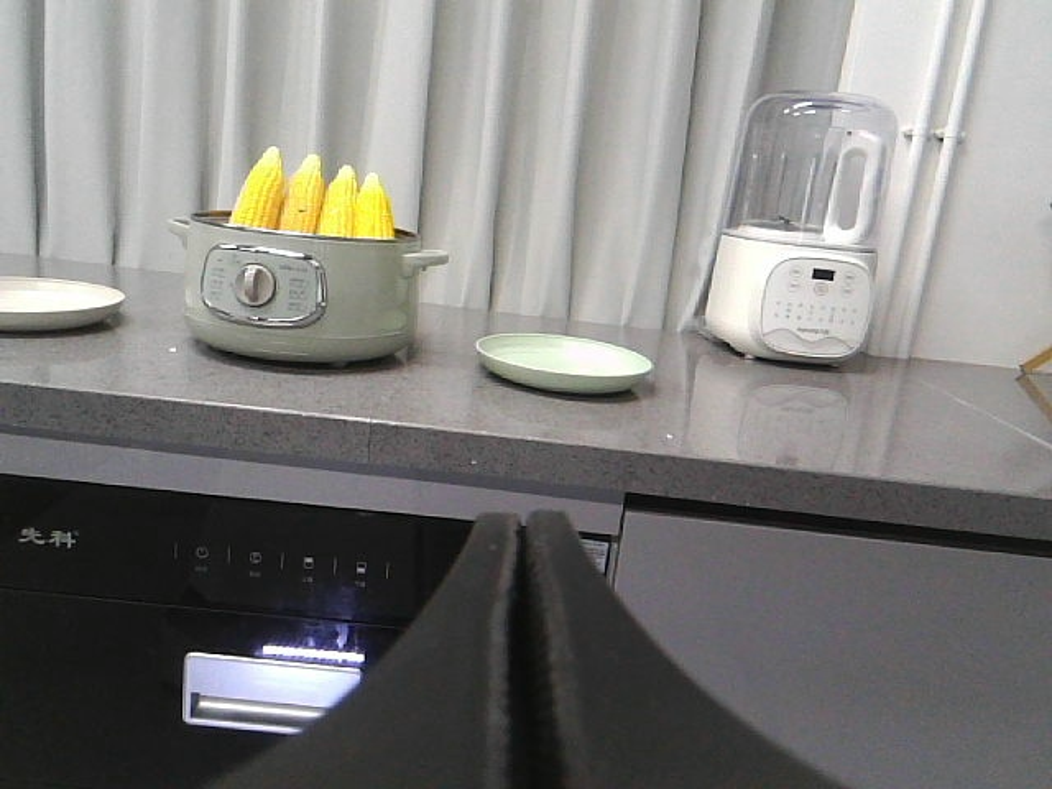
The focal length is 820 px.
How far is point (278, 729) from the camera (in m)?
0.782
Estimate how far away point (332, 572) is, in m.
0.743
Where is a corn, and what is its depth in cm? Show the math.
Location: (257, 209)
Edges: (244, 183), (283, 191)
Size in the image = √((283 − 244)² + (191 − 183)²) = 40 px
Real size ≈ 4.2 cm
Depth = focal length × real size ÷ size in the image = 820 × 4.2 ÷ 40 = 86.1 cm
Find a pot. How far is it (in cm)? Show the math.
Location: (272, 295)
Edges: (184, 279), (416, 303)
Size in the image = √((416 − 184)² + (303 − 279)²) = 233 px
Real size ≈ 23.0 cm
Depth = focal length × real size ÷ size in the image = 820 × 23.0 ÷ 233 = 80.9 cm
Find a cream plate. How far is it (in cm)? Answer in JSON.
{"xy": [567, 354], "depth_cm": 97.3}
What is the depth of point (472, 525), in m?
0.731
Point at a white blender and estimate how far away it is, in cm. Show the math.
Location: (794, 270)
Edges: (781, 358), (816, 94)
Size in the image = √((816 − 781)² + (358 − 94)²) = 266 px
Real size ≈ 35.3 cm
Depth = focal length × real size ÷ size in the image = 820 × 35.3 ÷ 266 = 108.8 cm
